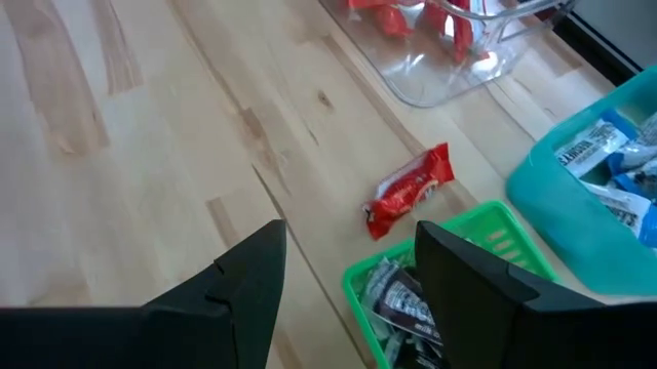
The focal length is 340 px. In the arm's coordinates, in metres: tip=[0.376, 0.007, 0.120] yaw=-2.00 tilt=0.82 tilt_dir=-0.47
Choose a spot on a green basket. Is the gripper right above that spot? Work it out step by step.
Green basket: pixel (490, 226)
Going straight down, the gripper lands at: (342, 280)
Gap right in the picture ≈ 0.096 m
Gap up in the picture ≈ 0.037 m
Picture right, in the arm's axes = (cos(yaw), sin(yaw)) = (cos(-2.00), sin(-2.00)) = (-0.416, -0.909)
Picture up, in the arm's axes = (-sin(yaw), cos(yaw)) = (0.909, -0.416)
Move = gap right × picture right + gap up × picture up = 0.096 × (-0.416, -0.909) + 0.037 × (0.909, -0.416) = (-0.006, -0.103) m
New position = tip + move = (0.376, 0.007) + (-0.006, -0.103) = (0.370, -0.096) m
Length of the move = √((-0.006)² + (-0.103)²) = 0.103 m
Lined up (within 0.02 m)? 0.103 ≥ 0.02, so no
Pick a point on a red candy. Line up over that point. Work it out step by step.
Red candy: pixel (412, 190)
Going straight down, the gripper lands at: (342, 280)
Gap right in the picture ≈ 0.055 m
Gap up in the picture ≈ 0.071 m
Picture right, in the arm's axes = (cos(yaw), sin(yaw)) = (cos(-2.00), sin(-2.00)) = (-0.416, -0.909)
Picture up, in the arm's axes = (-sin(yaw), cos(yaw)) = (0.909, -0.416)
Move = gap right × picture right + gap up × picture up = 0.055 × (-0.416, -0.909) + 0.071 × (0.909, -0.416) = (0.042, -0.080) m
New position = tip + move = (0.376, 0.007) + (0.042, -0.080) = (0.418, -0.073) m
Length of the move = √(0.042² + (-0.080)²) = 0.090 m
Lined up to begin with (within 0.02 m)? 0.090 ≥ 0.02, so no
